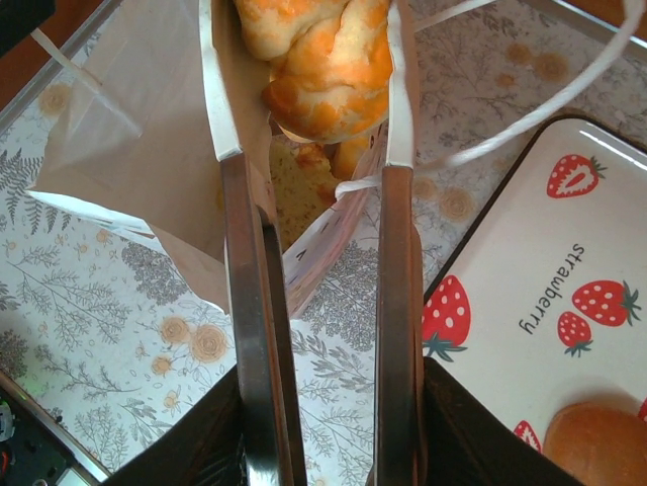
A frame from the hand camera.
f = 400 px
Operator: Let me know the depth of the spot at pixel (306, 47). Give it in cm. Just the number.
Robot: 11.0
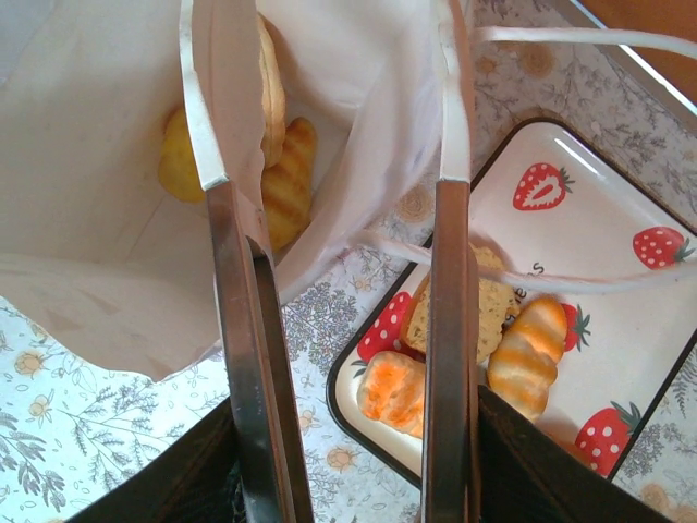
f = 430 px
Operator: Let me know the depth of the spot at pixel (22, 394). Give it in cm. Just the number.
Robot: 34.7
